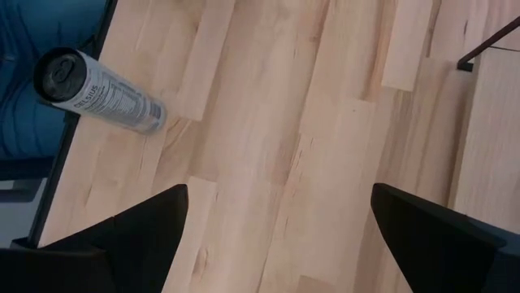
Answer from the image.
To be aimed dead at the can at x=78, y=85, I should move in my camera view up.
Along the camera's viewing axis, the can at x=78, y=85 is 24.1 cm out.
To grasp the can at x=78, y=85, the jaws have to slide left.
